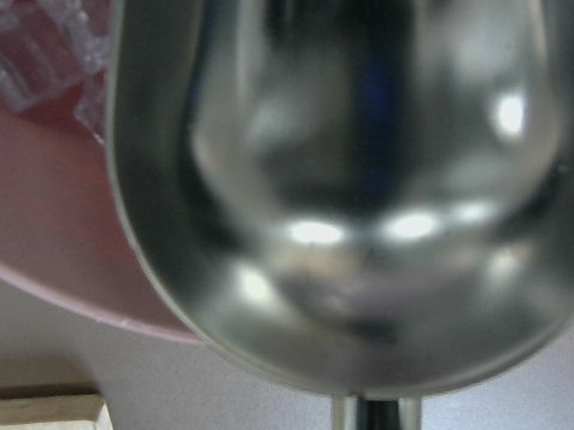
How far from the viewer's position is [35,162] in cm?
14.2

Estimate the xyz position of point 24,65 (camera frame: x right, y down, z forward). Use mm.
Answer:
(-63, -36, 138)

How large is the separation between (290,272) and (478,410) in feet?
0.733

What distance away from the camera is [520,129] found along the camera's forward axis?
10.3 cm

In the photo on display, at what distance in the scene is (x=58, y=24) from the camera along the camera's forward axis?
5.27 inches

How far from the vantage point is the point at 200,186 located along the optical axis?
0.106 meters

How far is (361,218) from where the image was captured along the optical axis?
0.106m

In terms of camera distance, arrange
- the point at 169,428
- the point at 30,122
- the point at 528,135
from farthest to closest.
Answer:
1. the point at 169,428
2. the point at 30,122
3. the point at 528,135

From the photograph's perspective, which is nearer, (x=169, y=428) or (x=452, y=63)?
(x=452, y=63)

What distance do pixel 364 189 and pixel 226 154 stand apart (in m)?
0.027

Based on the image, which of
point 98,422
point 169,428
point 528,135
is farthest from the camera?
point 169,428

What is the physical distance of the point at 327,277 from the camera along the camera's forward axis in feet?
0.348

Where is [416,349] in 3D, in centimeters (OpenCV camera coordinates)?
(2.4, 2.5, 10.3)

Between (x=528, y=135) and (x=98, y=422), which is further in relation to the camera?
(x=98, y=422)

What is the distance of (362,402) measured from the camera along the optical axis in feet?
0.336

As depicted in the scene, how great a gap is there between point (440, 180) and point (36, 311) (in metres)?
0.200

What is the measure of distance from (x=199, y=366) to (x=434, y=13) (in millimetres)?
203

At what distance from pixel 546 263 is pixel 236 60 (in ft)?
0.229

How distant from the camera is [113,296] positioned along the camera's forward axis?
0.131 m

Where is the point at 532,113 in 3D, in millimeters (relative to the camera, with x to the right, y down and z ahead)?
(46, -19, 103)

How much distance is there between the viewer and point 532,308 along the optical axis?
0.102 metres

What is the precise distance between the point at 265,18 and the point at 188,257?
0.156 ft

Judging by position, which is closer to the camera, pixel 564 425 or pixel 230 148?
pixel 230 148
